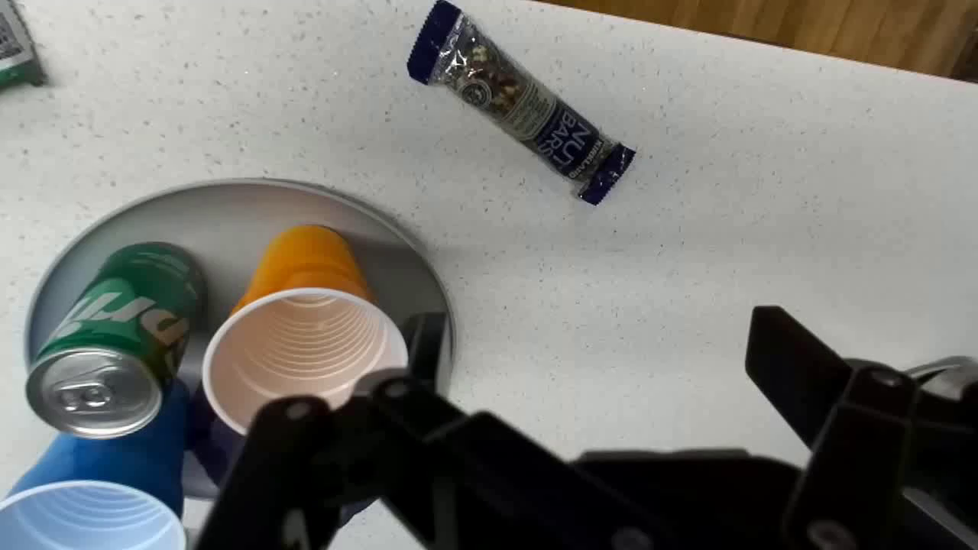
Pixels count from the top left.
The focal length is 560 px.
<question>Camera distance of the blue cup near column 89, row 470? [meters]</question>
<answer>0.268</answer>
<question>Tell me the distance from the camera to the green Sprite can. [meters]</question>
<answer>0.261</answer>
